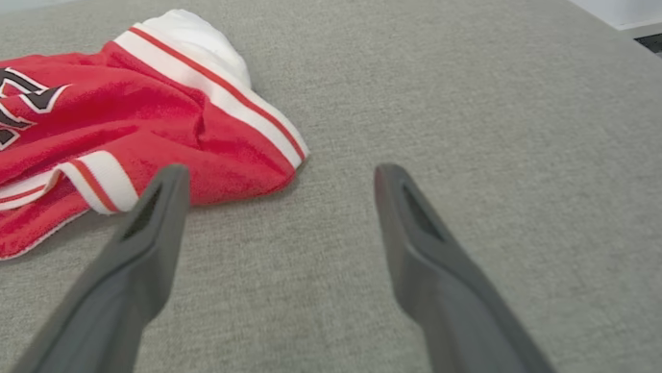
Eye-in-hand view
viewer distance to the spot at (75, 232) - 0.19 meters
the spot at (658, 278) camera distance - 0.18 meters
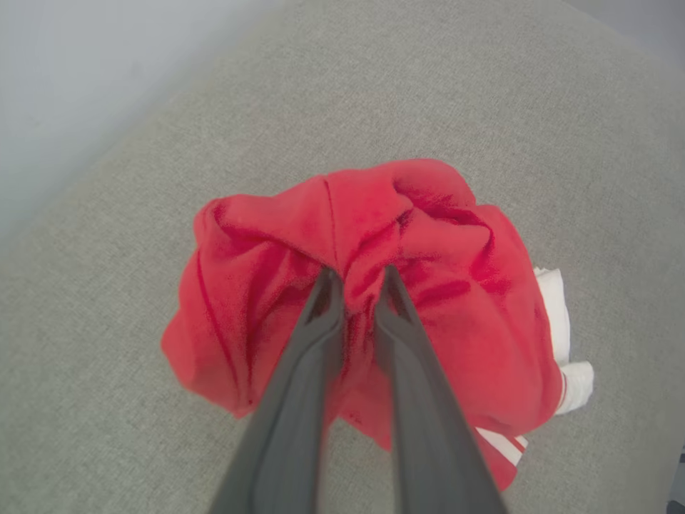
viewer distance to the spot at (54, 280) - 0.26 meters
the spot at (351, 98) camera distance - 0.30 meters
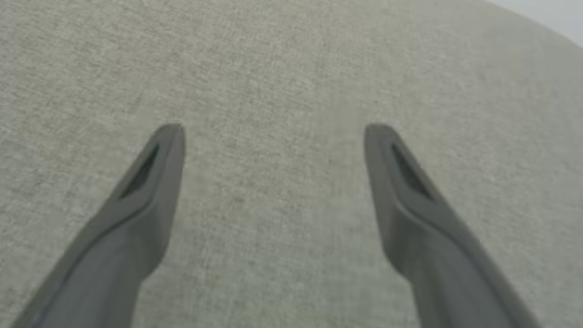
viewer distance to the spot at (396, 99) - 0.21 meters
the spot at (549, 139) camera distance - 0.24 meters
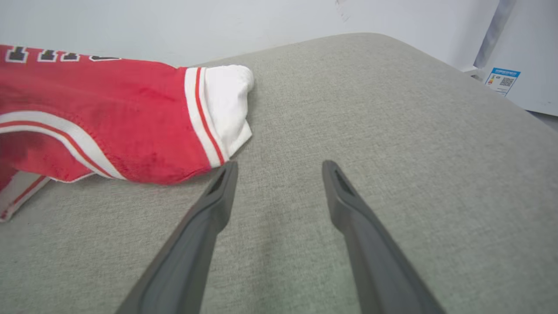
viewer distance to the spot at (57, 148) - 0.16 meters
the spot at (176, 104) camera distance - 0.19 meters
